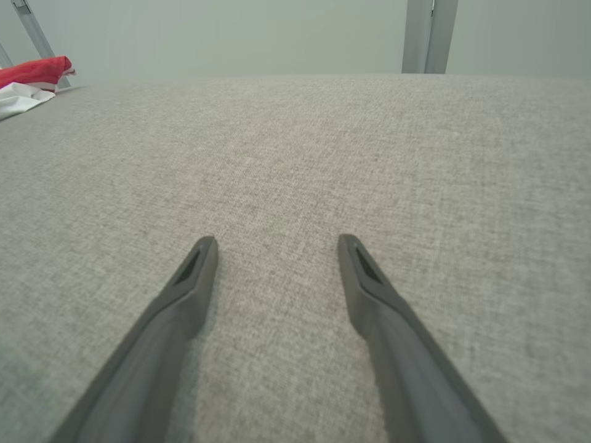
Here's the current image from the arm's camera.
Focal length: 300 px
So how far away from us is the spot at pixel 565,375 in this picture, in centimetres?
I'd say 7.1 cm.
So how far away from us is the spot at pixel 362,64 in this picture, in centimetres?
I'd say 55.4 cm.
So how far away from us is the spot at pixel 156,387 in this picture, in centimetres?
I'd say 6.1 cm.
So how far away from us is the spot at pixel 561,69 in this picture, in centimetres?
I'd say 46.2 cm.
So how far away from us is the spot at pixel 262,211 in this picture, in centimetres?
I'd say 12.0 cm.
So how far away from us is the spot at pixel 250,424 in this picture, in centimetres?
I'd say 6.9 cm.
